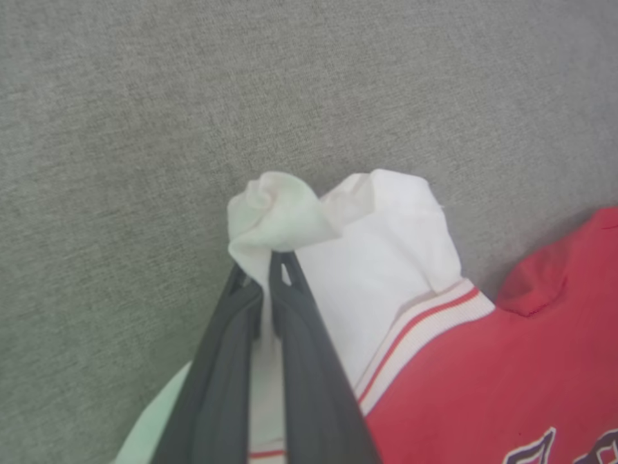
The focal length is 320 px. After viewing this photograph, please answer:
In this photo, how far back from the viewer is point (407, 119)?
168 mm

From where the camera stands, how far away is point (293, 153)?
0.143 m

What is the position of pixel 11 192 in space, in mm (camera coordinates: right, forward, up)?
(-109, 103, 14)

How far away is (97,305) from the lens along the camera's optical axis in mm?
110

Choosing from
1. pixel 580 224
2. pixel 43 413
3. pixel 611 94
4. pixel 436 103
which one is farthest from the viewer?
pixel 611 94

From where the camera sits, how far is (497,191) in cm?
18.6

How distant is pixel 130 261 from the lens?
0.115 m

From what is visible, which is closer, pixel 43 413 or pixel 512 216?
pixel 43 413

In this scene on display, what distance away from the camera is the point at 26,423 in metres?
0.099

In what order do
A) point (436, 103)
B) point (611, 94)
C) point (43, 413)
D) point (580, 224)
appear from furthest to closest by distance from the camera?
1. point (611, 94)
2. point (580, 224)
3. point (436, 103)
4. point (43, 413)

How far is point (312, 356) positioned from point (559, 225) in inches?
8.21

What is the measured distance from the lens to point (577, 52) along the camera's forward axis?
0.232 metres

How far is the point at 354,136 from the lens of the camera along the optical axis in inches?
6.10

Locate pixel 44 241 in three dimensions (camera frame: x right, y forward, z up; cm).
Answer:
(-9.7, 10.6, -0.4)

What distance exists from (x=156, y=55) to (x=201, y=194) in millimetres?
64

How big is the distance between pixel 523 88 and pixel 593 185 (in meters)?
0.083

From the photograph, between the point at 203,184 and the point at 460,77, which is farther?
the point at 460,77

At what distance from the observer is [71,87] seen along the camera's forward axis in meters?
0.114

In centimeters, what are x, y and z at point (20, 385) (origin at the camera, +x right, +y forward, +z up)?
(-10.1, 10.0, -5.4)

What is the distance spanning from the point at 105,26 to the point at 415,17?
6.42 inches

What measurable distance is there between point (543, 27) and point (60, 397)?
1.130 ft

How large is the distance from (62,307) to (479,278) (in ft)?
0.634

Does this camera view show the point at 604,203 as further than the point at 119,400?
Yes
